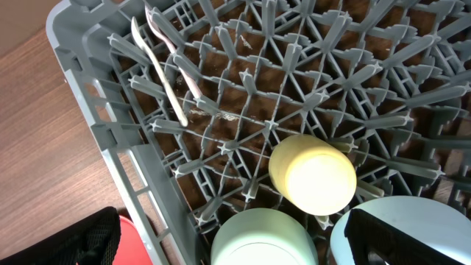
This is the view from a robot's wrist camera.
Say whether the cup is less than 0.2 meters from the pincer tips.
yes
